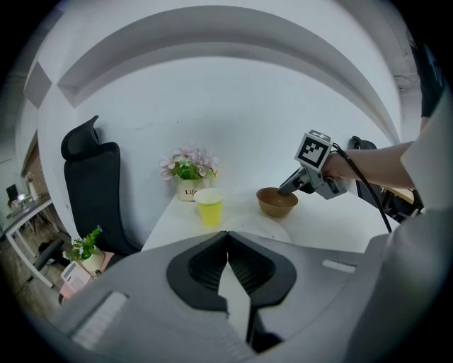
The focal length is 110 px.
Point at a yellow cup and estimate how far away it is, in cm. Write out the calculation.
Pixel: (209, 198)
Edge pixels: (208, 188), (208, 225)
Size in the image = 225 - 188 = 37 px
True size ≈ 9.6 cm
Depth = focal length * true size / size in the image = 110 * 9.6 / 37 = 28.5 cm
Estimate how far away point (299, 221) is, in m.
0.246
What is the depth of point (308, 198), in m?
0.353
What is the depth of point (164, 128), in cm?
37.7
